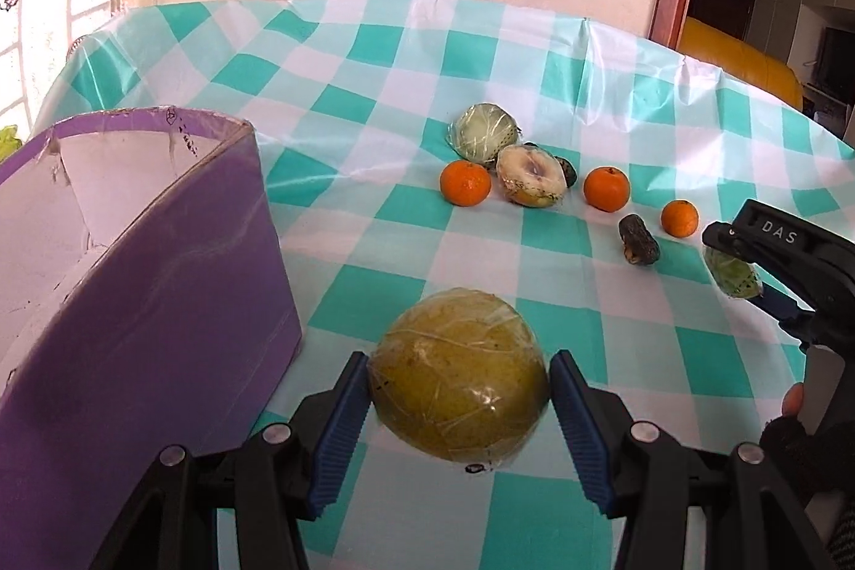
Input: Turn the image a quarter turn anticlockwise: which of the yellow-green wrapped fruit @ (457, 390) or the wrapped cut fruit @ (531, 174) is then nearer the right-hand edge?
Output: The yellow-green wrapped fruit.
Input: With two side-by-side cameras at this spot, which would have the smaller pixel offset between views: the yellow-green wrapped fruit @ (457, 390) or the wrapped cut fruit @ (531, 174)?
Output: The wrapped cut fruit.
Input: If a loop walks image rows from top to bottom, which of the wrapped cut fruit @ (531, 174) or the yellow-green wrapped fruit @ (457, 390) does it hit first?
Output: The wrapped cut fruit.
